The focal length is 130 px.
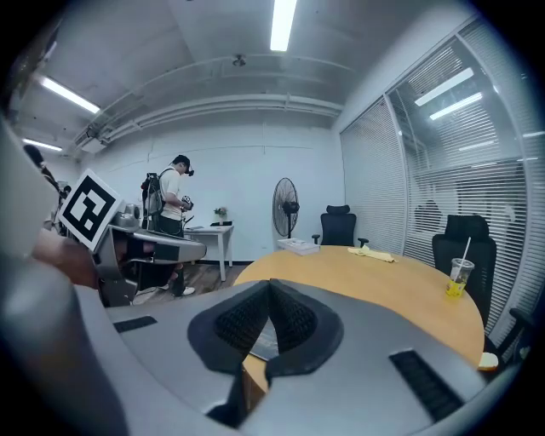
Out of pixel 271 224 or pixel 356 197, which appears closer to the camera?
pixel 356 197

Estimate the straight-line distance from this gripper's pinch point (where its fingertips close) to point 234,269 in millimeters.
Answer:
2188

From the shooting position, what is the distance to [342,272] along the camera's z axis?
1.671 ft

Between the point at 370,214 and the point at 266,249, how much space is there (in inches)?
65.76

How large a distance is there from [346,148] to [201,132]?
262.2 cm

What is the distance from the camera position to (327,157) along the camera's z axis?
2.151 meters

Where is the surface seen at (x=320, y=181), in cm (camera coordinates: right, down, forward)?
(87.8, -58.6, 215.4)

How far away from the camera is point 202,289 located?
1377mm

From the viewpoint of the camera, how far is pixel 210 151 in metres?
2.062

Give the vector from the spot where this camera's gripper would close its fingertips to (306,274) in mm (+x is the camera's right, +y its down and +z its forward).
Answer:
(159, 206, 409)

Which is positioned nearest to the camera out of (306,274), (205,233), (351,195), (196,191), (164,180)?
(306,274)

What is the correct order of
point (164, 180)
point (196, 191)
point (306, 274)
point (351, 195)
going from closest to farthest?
point (306, 274), point (164, 180), point (351, 195), point (196, 191)

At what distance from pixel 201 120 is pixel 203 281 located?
2871 mm

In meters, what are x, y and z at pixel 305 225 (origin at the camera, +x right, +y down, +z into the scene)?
(0.594, 0.180, 2.179)

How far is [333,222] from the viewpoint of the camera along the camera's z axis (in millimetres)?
1751

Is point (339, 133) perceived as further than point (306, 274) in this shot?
Yes

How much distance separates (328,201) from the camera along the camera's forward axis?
7.043ft

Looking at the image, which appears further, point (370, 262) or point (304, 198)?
point (304, 198)

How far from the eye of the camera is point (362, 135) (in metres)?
1.398

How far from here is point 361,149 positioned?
1470mm

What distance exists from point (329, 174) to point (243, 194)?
1566mm

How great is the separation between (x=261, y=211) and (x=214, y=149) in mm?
1419

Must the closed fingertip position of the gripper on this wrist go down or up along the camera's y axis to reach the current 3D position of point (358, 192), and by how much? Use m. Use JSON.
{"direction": "up", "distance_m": 0.369}

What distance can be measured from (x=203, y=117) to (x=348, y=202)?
3110 mm

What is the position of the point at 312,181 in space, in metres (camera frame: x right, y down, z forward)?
(0.721, -0.581, 2.158)

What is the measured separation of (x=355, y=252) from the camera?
28.28 inches

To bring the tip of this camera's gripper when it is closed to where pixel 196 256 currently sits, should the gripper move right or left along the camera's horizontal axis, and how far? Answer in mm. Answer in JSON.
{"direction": "left", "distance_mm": 97}
